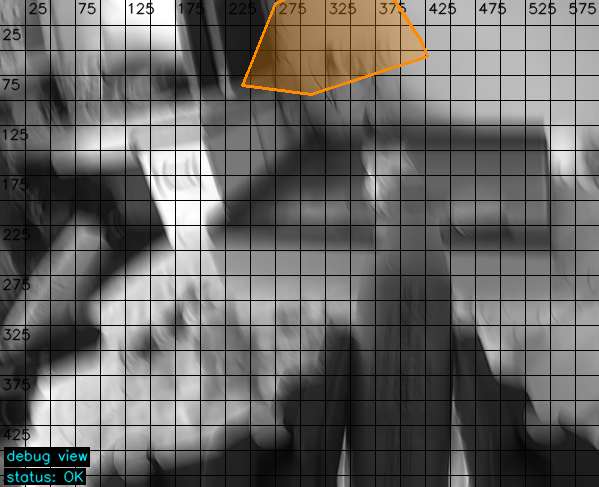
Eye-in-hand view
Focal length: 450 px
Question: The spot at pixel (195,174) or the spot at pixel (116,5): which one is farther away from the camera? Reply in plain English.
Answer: The spot at pixel (116,5) is further away.

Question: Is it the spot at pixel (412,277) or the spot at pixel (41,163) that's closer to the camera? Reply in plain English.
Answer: the spot at pixel (412,277)

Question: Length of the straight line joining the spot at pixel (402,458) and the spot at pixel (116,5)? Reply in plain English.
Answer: That's roughly 198.2cm.

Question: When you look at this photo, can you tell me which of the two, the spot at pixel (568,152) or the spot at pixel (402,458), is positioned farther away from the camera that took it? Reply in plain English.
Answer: I think the spot at pixel (568,152).

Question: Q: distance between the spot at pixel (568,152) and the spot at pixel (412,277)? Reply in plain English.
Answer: My estimate is 114.4cm.

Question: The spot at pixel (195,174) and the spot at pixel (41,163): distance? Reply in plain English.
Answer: Around 89.6cm.

